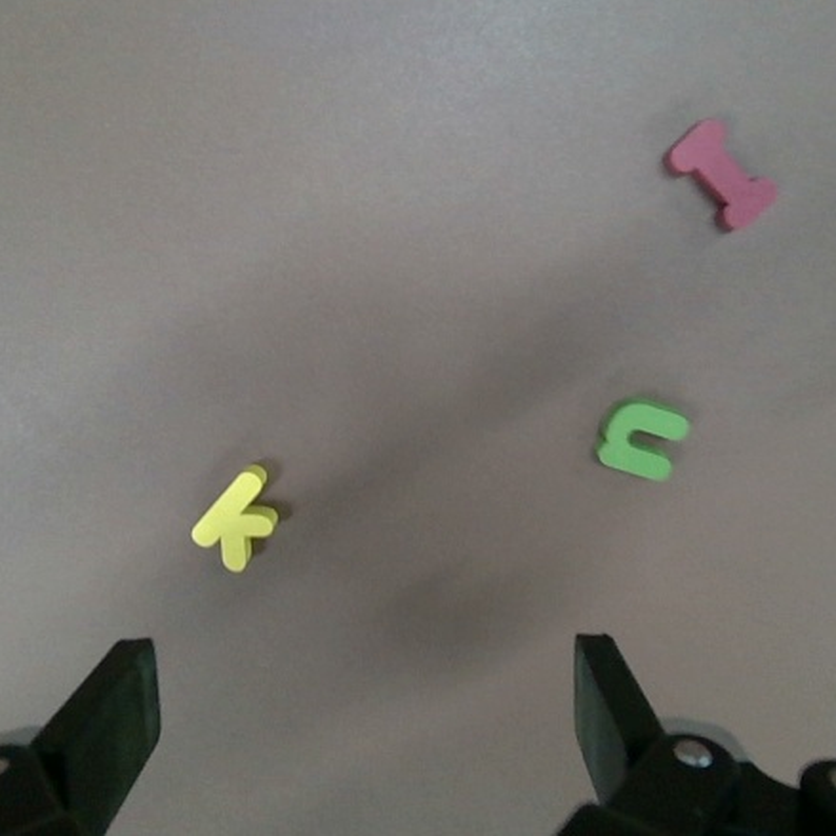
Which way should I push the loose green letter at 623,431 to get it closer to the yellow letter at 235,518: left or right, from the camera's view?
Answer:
left
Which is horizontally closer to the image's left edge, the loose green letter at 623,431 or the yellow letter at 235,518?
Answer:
the yellow letter
